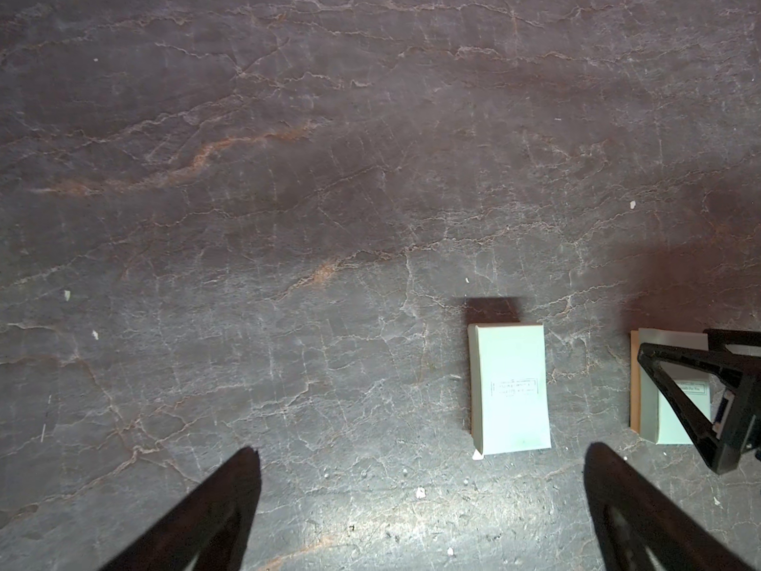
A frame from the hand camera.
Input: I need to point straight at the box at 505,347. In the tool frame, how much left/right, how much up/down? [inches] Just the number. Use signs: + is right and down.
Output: 2.3, 2.2
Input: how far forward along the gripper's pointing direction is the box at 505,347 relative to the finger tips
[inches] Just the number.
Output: 4.7
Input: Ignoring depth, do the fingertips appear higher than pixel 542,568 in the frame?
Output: yes
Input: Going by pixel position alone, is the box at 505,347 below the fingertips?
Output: no
